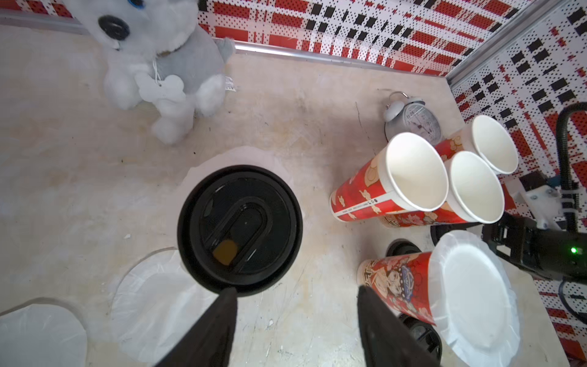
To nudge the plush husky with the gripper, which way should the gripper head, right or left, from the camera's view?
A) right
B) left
B
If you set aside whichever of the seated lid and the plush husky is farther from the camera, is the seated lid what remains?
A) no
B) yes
B
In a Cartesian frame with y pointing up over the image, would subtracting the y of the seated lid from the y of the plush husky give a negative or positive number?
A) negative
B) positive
B
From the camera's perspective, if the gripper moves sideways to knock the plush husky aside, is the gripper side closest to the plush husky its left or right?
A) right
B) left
B
